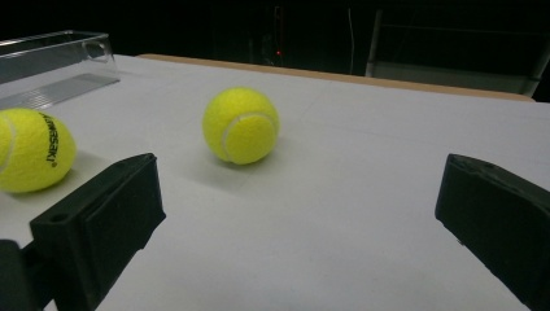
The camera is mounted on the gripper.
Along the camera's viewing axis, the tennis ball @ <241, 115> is 21.9 centimetres out.
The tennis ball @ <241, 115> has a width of 6.2 centimetres.
